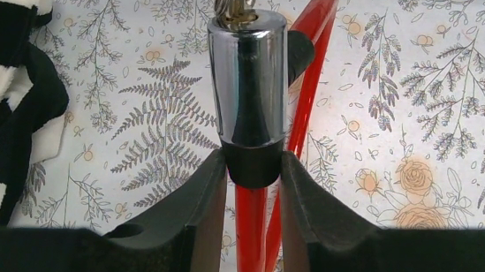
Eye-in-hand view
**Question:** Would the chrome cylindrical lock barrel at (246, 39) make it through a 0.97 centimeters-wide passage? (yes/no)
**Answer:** No.

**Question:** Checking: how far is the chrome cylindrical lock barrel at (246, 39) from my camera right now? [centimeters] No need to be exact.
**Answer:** Approx. 11 centimeters.

